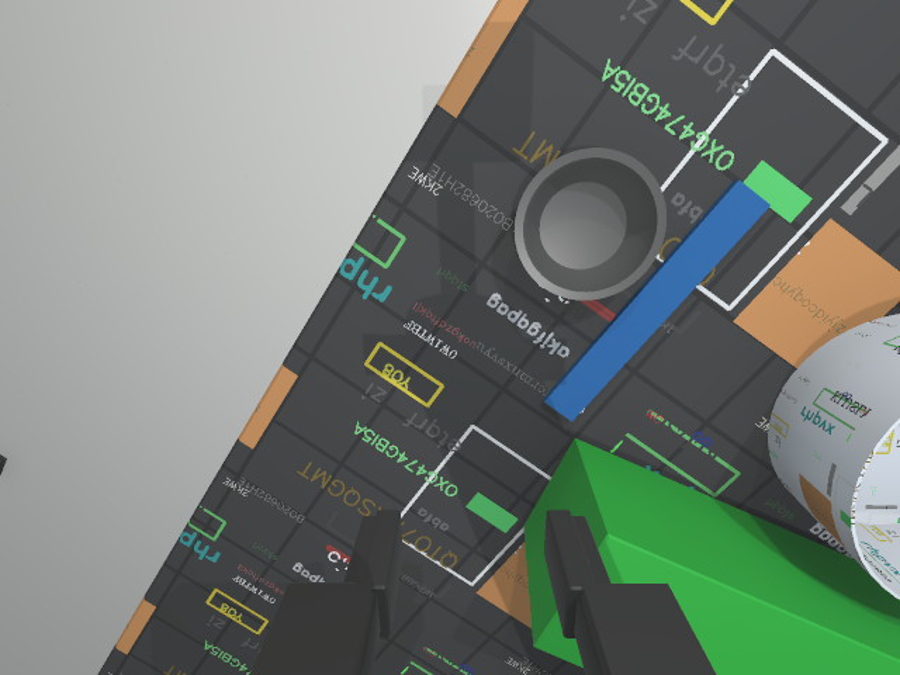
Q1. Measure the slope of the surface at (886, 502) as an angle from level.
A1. approximately 0 deg

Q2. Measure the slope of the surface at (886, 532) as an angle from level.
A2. approximately 87 deg

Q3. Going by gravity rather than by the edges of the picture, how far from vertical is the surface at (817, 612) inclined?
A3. approximately 0 deg

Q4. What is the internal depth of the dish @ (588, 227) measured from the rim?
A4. approximately 1.4 centimeters

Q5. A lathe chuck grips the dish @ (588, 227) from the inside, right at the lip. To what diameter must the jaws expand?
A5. approximately 5.5 centimeters

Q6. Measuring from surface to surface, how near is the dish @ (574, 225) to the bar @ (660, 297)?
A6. approximately 1.3 centimeters

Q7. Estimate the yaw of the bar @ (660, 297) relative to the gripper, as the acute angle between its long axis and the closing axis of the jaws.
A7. approximately 54 deg

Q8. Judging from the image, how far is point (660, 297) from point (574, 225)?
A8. approximately 5.2 centimeters

